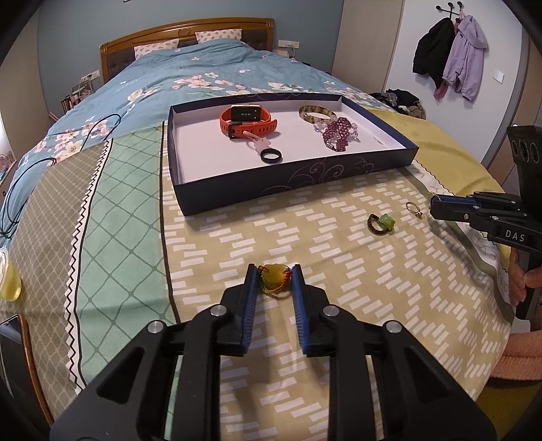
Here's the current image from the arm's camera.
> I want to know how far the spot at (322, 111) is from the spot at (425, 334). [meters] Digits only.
0.342
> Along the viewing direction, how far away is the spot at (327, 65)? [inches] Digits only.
81.8
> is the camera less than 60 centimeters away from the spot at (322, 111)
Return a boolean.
True
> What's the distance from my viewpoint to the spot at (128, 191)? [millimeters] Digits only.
167
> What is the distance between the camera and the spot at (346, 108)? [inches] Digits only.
13.0
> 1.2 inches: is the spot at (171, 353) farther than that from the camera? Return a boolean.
True
